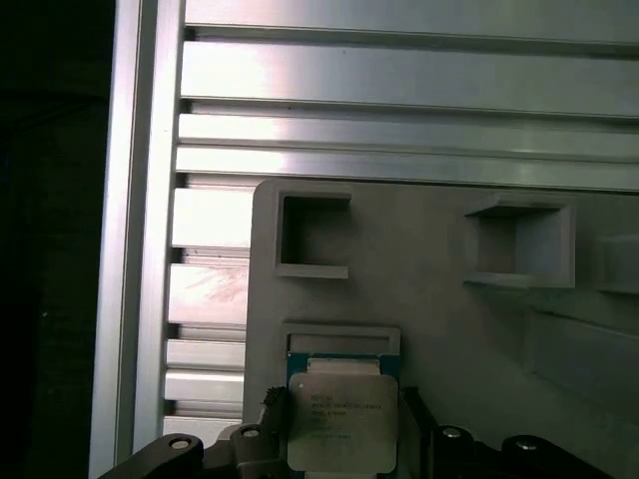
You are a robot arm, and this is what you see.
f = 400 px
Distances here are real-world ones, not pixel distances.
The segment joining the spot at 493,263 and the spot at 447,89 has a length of 9.5 cm.
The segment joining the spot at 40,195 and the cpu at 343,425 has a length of 118.8 cm.
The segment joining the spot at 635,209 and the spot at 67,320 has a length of 119.3 cm.
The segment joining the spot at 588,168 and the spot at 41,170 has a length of 123.2 cm.
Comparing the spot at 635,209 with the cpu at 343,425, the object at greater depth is the spot at 635,209.
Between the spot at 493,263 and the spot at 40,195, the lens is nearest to the spot at 493,263.
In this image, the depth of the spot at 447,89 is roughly 20.9 cm.
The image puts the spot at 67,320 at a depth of 103.4 cm.
